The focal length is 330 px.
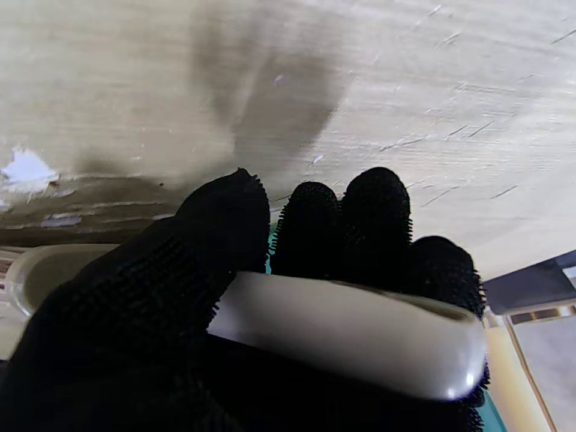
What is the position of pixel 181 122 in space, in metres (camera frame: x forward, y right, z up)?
(0.089, -0.030, 0.026)

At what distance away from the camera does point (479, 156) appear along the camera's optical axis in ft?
0.51

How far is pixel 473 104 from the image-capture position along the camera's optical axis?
0.12 meters

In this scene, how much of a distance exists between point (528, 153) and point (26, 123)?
199 mm

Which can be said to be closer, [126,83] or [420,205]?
[126,83]

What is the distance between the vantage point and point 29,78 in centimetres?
6.6

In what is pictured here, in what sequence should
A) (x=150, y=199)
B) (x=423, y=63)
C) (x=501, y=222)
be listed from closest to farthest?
(x=423, y=63), (x=150, y=199), (x=501, y=222)

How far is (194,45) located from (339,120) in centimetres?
5.2

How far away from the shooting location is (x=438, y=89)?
10.6 cm

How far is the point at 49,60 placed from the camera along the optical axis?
6.4 centimetres

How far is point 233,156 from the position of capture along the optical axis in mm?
109

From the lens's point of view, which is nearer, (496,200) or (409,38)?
(409,38)

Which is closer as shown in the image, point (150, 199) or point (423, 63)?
point (423, 63)

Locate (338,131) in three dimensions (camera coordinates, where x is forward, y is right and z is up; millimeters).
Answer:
(112, 16, 28)

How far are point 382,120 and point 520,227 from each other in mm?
268

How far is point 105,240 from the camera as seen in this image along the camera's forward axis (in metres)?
0.14

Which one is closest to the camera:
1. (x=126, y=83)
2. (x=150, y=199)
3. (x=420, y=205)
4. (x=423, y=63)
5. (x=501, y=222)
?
(x=126, y=83)

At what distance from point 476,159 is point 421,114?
60 millimetres

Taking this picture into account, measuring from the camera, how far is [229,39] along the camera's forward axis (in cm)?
7.2

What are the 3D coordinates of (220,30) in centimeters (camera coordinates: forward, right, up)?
(6.9, -1.4, 3.9)

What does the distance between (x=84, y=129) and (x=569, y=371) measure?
82.0 centimetres

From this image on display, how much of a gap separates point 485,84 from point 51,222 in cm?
15.5

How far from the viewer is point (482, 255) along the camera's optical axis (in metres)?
0.40
